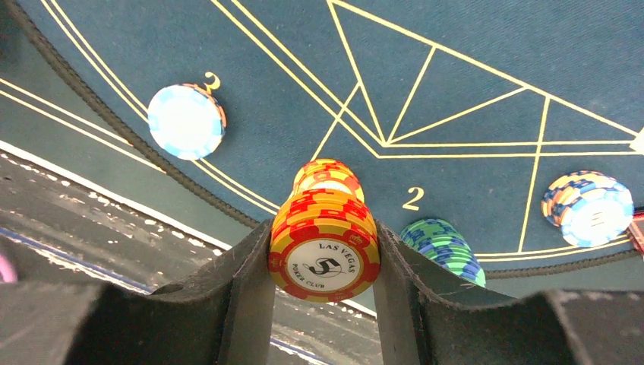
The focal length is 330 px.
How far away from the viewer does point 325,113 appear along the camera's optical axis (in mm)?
191

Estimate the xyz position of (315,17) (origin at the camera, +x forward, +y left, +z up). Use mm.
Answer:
(169, 7, 87)

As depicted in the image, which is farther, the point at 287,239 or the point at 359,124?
the point at 359,124

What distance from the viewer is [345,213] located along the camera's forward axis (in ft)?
0.399

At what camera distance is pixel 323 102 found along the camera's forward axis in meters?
0.188

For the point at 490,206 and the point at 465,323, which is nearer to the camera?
the point at 465,323

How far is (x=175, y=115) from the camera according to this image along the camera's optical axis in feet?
0.575

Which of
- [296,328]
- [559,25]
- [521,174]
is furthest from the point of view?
[296,328]

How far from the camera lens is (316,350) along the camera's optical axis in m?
0.284

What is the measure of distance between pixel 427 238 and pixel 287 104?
0.115 m

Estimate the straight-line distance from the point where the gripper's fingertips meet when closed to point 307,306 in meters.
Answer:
0.136

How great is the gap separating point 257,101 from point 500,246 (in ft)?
0.624

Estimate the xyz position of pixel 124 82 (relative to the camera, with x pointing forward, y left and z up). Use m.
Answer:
(0.186, 0.116, 0.059)

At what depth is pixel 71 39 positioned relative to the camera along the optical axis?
0.176 m

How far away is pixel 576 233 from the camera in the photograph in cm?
20.0

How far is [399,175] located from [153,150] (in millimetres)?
154

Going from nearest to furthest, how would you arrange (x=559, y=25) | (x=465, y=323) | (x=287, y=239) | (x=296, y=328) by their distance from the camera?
1. (x=465, y=323)
2. (x=287, y=239)
3. (x=559, y=25)
4. (x=296, y=328)

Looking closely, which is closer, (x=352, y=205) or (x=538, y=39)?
(x=352, y=205)

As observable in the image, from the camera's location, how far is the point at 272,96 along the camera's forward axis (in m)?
0.187

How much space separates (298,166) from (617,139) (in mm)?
192

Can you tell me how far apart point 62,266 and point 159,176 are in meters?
0.114

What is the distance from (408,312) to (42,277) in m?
0.292

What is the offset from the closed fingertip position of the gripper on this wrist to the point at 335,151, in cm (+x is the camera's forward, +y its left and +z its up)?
(5.3, -0.6, 4.8)

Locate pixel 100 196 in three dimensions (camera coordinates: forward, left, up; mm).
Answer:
(223, 155, -6)

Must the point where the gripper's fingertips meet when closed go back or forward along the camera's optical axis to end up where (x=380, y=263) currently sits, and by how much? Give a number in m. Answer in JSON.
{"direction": "back", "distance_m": 0.023}

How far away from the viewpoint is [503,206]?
0.708ft

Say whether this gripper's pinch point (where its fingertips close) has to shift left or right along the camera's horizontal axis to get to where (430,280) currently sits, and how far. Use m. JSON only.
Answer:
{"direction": "right", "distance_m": 0.028}
